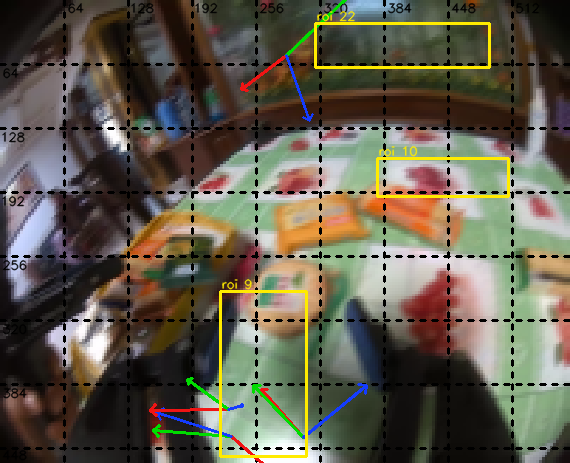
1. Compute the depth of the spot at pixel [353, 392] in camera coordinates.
12.7 centimetres
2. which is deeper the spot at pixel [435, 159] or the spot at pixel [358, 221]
the spot at pixel [435, 159]
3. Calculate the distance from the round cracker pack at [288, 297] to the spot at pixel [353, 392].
9.5 centimetres
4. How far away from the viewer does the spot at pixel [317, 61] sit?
83.4 centimetres
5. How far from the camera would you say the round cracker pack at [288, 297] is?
18.2 centimetres
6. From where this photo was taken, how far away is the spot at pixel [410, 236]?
20.4 centimetres
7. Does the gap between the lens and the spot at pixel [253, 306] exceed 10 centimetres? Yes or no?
yes
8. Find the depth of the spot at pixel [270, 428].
12.2 centimetres
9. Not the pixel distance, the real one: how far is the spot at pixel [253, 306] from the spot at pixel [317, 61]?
120.6 centimetres
